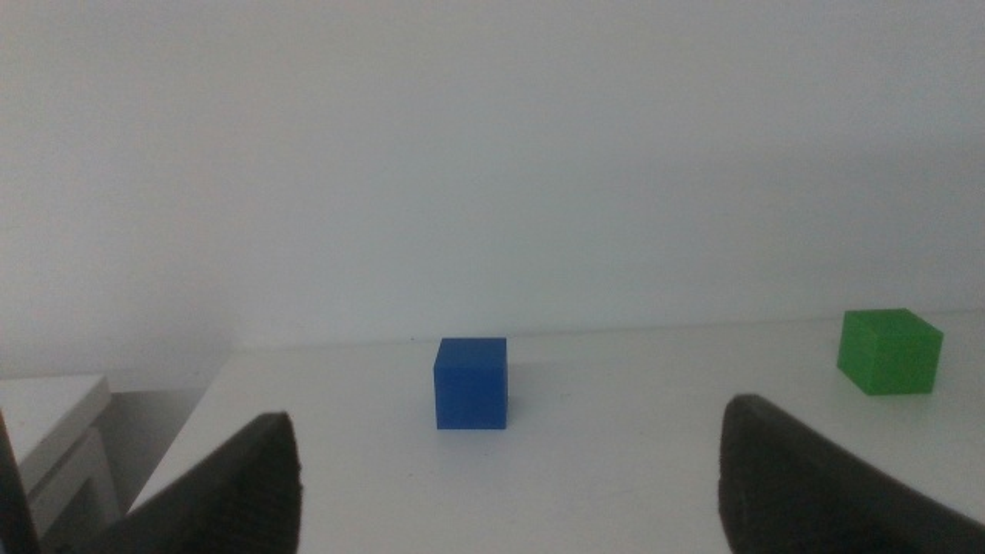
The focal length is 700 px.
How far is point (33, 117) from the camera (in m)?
0.587
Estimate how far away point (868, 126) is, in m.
0.617
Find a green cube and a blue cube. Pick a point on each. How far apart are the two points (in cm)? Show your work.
Green cube: pixel (890, 340), depth ≈ 52.5 cm
Blue cube: pixel (470, 363), depth ≈ 50.3 cm
Difference in the image plane ≈ 31.5 cm
Depth difference = 52.5 - 50.3 = 2.2 cm
Distance = sqrt(difference in the image plane^2 + depth difference^2) = sqrt(31.5^2 + 2.2^2) = 31.6 cm
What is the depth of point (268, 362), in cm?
64.7
